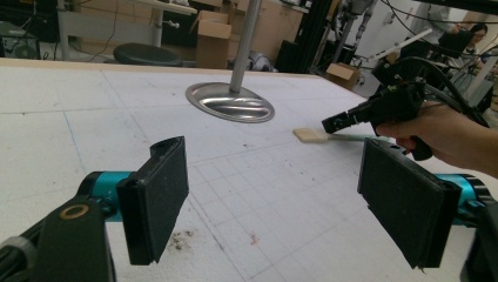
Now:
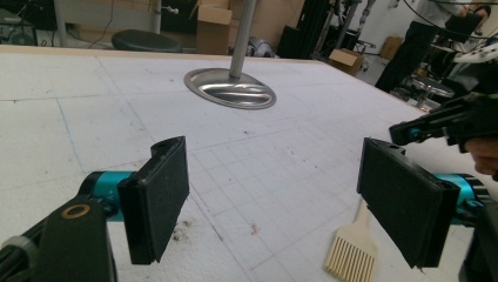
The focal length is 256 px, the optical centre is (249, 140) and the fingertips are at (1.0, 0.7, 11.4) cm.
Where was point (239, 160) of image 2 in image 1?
[238, 172]
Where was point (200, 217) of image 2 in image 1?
[201, 228]
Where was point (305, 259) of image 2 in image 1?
[303, 268]
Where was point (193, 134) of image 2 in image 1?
[194, 146]
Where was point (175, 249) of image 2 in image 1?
[178, 258]
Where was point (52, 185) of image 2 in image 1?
[59, 195]
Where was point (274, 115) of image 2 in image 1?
[273, 129]
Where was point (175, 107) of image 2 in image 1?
[177, 120]
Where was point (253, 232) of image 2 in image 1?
[252, 242]
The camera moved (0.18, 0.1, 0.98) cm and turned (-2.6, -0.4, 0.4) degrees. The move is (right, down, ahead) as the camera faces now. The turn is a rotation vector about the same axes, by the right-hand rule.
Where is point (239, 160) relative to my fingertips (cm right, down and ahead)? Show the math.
Match in image 1: (238, 172)
Lens distortion: small
With the camera's turn undone = (238, 172) rotated by (2.6, 0.4, -0.4) degrees = (240, 160)
Disparity in x = 240 - 239 = 1 px, too small to triangulate
Depth: about 25.7 cm
Right of the camera = (x - centre x) * depth / focal length = (239 - 249) * 25.7 / 256 = -1.0 cm
Down from the camera = (y - centre y) * depth / focal length = (160 - 140) * 25.7 / 256 = 2.0 cm
From the fingertips = (right, down, depth) - fingertips = (-1.0, 2.0, 25.7) - (1.0, 0.7, 11.4) = (-2.0, 1.3, 14.3) cm
Between the fingers? no
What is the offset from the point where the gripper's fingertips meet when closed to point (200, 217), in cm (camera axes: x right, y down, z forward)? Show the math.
Match in image 1: (201, 228)
Lens distortion: small
With the camera's turn undone = (201, 228) rotated by (2.6, 0.4, -0.4) degrees = (204, 215)
Disparity in x = 204 - 200 = 4 px, too small to triangulate
Depth: about 18.7 cm
Right of the camera = (x - centre x) * depth / focal length = (200 - 249) * 18.7 / 256 = -3.6 cm
Down from the camera = (y - centre y) * depth / focal length = (217 - 140) * 18.7 / 256 = 5.6 cm
From the fingertips = (right, down, depth) - fingertips = (-3.6, 5.6, 18.7) - (1.0, 0.7, 11.4) = (-4.6, 4.9, 7.3) cm
Between the fingers? no
